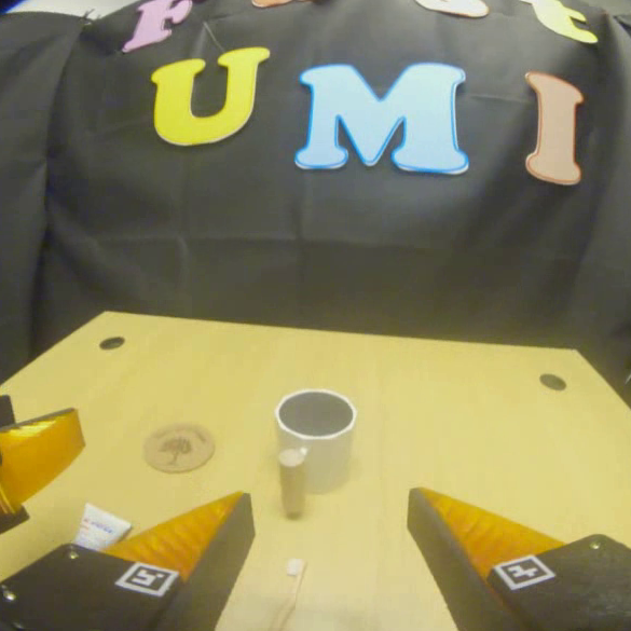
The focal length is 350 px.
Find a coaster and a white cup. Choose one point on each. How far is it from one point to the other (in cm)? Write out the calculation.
Coaster: pixel (179, 448), depth ≈ 35.4 cm
White cup: pixel (313, 413), depth ≈ 34.4 cm
Gap across the image ≈ 16.8 cm
Depth gap = 35.4 − 34.4 = 1.0 cm
Distance = √(gap across the image² + depth gap²) = √(16.8² + 1.0²) = 16.8 cm
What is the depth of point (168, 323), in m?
0.696
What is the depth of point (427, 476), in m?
0.333
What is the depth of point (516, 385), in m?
0.502
